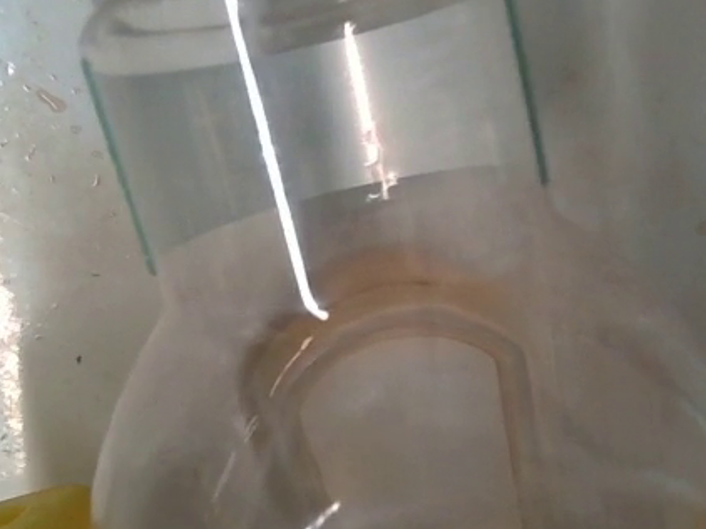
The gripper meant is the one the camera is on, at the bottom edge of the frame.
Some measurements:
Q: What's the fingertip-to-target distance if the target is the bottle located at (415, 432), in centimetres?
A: 1.6 centimetres
